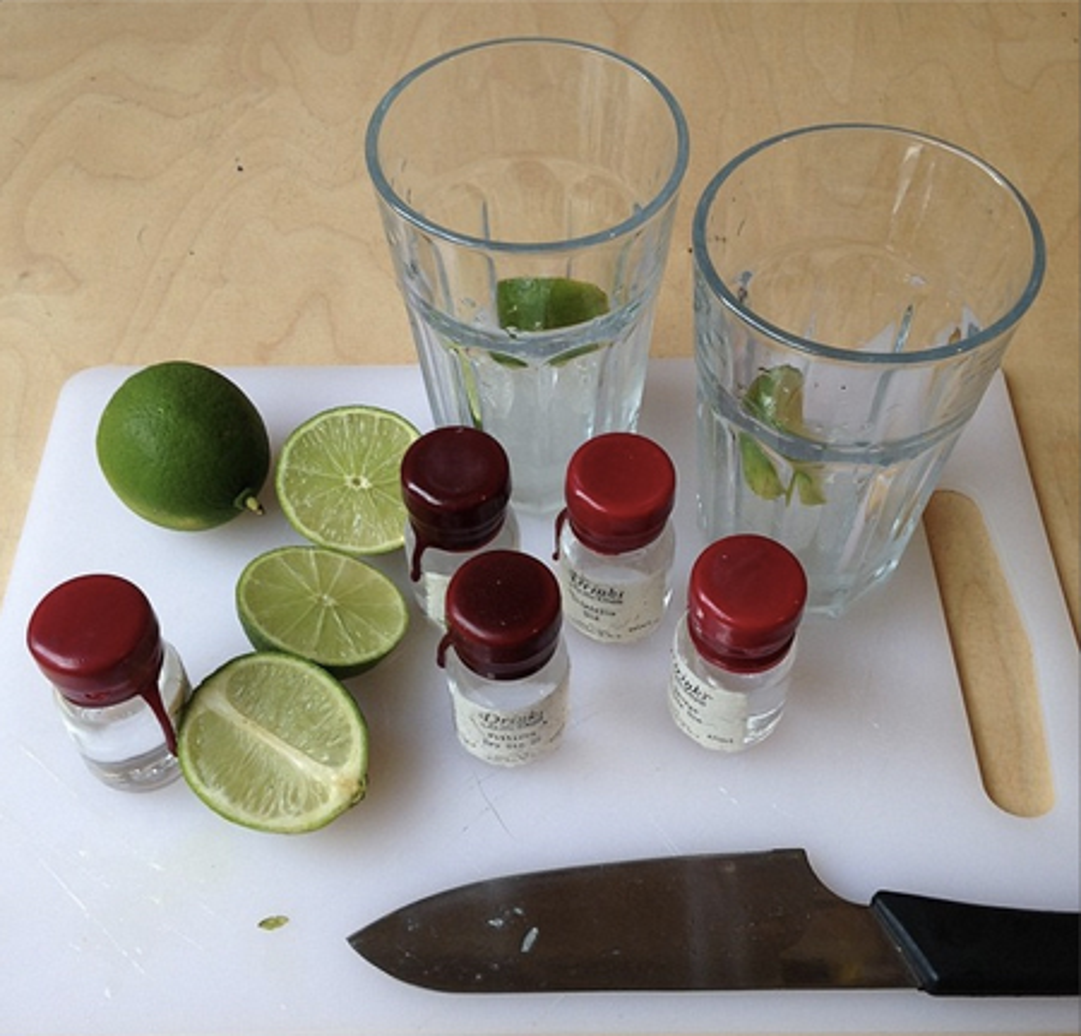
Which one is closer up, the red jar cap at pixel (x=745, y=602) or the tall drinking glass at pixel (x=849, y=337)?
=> the red jar cap
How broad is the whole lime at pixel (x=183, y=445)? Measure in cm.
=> about 5.5cm
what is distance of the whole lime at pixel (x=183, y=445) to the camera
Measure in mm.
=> about 655mm
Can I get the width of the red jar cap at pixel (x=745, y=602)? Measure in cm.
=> about 3.1cm
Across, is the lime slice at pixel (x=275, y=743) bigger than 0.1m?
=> nope
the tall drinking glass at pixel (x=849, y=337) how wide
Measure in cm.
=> about 9.1cm
